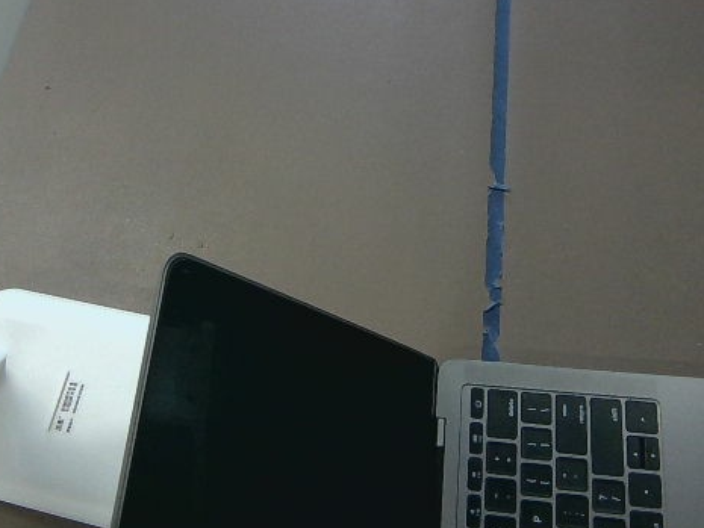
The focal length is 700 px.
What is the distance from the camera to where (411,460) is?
35.8cm

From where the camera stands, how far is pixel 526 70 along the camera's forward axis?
473mm

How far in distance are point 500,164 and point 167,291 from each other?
264 mm

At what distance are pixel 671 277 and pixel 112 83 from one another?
0.396 meters

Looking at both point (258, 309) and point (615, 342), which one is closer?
point (258, 309)

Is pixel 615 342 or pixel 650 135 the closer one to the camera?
pixel 615 342

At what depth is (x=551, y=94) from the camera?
1.525 feet

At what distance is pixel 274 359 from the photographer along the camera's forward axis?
295 mm

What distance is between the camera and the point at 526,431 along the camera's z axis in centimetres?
37.7

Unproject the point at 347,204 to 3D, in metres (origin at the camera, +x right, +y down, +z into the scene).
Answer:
(-0.003, -0.038, 0.454)

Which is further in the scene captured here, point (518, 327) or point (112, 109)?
point (112, 109)

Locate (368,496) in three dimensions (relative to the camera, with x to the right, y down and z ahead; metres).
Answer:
(0.008, 0.107, 0.328)

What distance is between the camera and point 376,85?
0.480 m

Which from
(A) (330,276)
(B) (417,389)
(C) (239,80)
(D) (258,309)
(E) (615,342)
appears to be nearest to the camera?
(D) (258,309)

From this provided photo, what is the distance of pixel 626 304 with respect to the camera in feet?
1.364

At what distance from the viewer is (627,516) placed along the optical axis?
0.360m

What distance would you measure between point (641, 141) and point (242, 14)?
29.1cm

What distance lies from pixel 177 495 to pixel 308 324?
0.093 m

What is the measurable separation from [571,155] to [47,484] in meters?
0.371

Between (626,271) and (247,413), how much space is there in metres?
0.255

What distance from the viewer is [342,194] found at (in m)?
0.457

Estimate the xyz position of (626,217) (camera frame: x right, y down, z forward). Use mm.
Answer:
(168, -29, 433)

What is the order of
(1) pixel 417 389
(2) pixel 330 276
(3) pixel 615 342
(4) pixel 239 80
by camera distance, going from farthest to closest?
(4) pixel 239 80
(2) pixel 330 276
(3) pixel 615 342
(1) pixel 417 389
